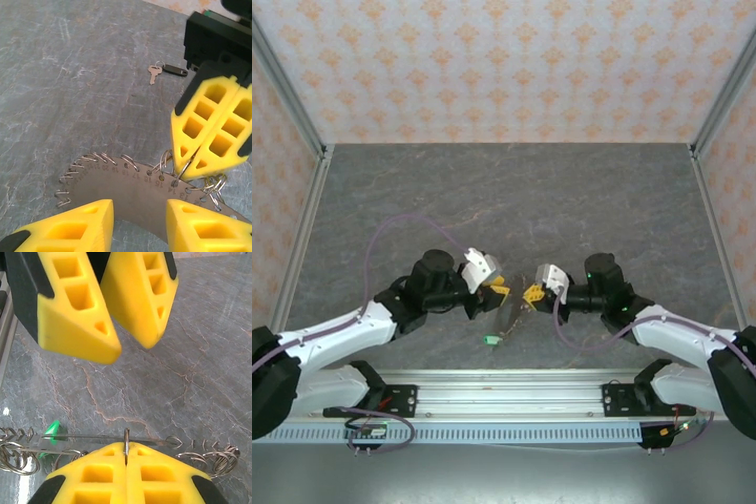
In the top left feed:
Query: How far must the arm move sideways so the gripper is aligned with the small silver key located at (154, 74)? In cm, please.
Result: right by 2.4
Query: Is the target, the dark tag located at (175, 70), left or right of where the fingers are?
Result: right
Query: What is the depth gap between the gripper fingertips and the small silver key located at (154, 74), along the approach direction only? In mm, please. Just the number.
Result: 316
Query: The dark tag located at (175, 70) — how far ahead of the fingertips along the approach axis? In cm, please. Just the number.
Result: 33.0
